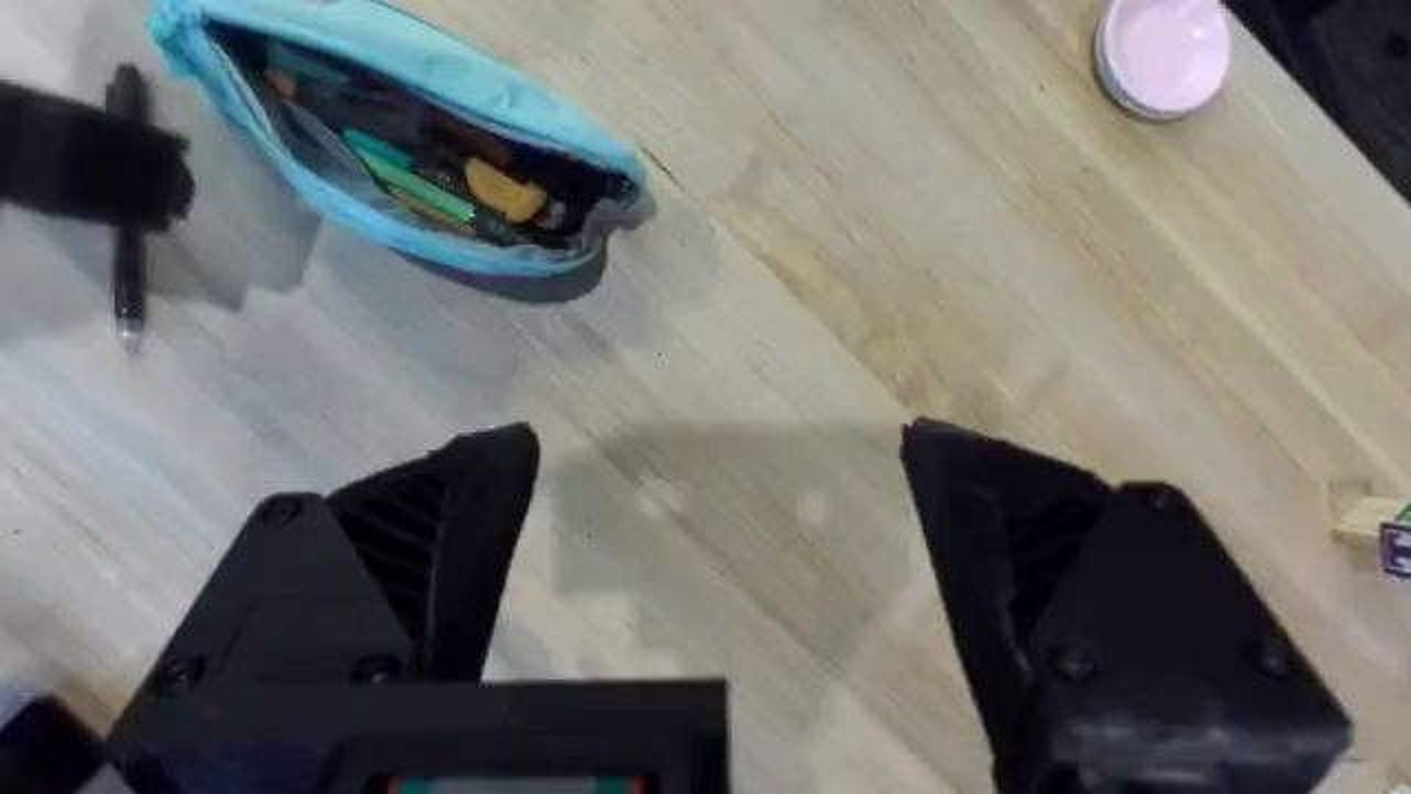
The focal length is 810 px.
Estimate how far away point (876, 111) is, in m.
0.458
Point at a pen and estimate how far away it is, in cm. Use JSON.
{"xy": [135, 263], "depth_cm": 40.4}
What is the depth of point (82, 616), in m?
0.403
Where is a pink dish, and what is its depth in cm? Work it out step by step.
Location: (1162, 36)
Edges: (1096, 59), (1229, 59)
Size in the image = 1229 - 1096 = 133 px
Physical size ≈ 7.8 cm
Distance from the camera = focal length * physical size / size in the image = 810 * 7.8 / 133 = 47.5 cm
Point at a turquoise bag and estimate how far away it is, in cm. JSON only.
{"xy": [360, 31], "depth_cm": 35.4}
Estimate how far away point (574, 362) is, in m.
0.435
